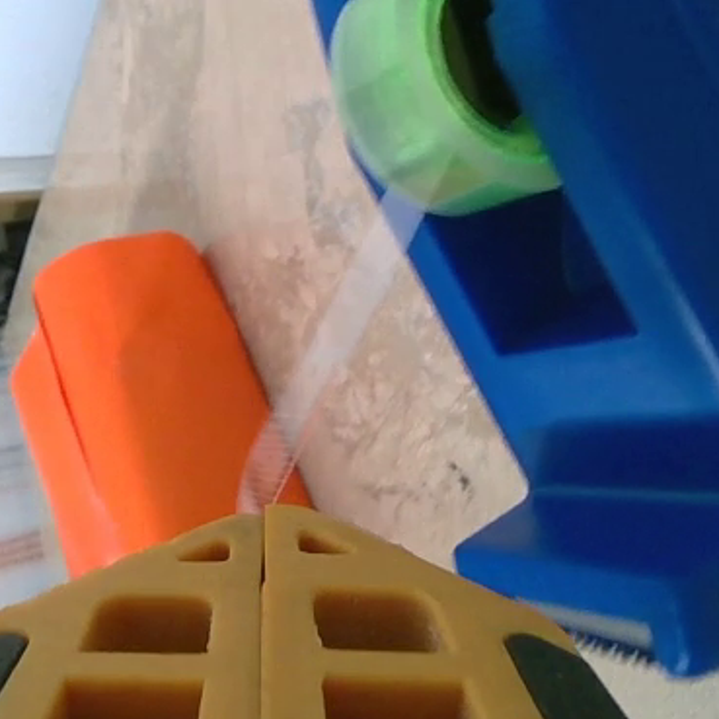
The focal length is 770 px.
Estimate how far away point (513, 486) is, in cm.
21.0
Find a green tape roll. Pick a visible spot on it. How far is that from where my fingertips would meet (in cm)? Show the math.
Where the fingertips would meet: at (270, 544), depth ≈ 9.4 cm
Green tape roll: at (435, 125), depth ≈ 11.1 cm
Forward = object depth − fingertip depth = 11.1 − 9.4 = 1.7 cm
Right of the fingertips ≈ 2.4 cm
Down from the fingertips ≈ -5.4 cm
Straight-line distance = √(forward² + right² + down²) = √(1.7² + 2.4² + (-5.4)²) = 6.1 cm
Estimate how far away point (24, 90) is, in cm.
63.8
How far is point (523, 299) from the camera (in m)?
0.140
